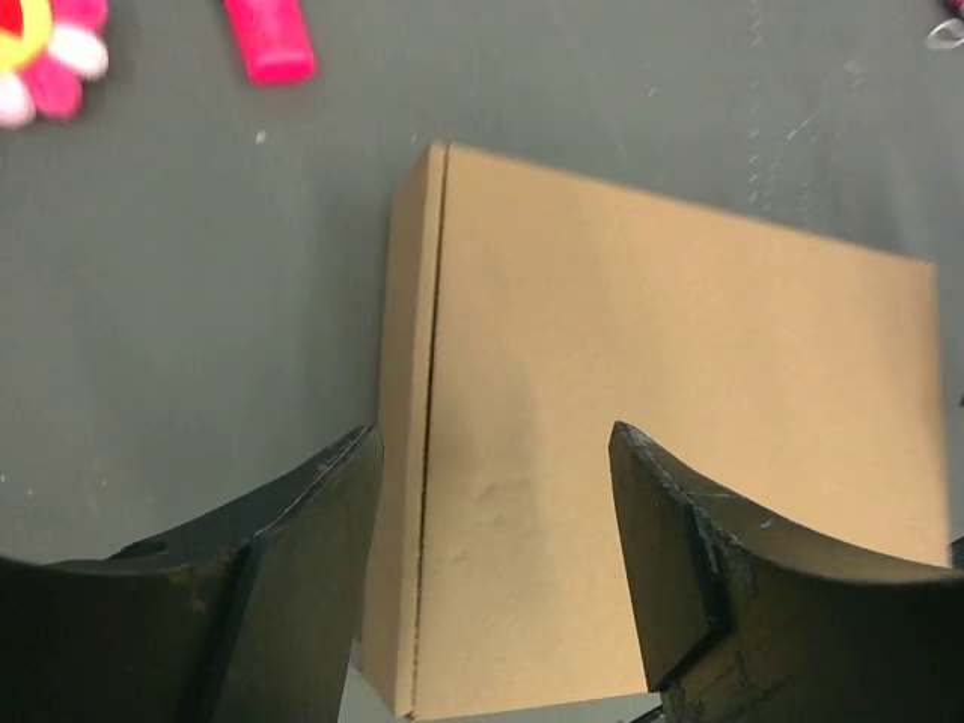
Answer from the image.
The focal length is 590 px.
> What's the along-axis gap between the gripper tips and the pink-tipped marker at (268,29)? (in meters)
0.156 m or so.
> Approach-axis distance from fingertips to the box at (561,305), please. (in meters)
0.067 m along the approach axis.
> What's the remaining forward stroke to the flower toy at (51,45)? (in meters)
About 0.122 m.
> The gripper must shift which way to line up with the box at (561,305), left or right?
Hmm, right.
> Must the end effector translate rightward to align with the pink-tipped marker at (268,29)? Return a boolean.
false
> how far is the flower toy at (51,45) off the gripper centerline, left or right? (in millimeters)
For the flower toy at (51,45): 148 mm left.
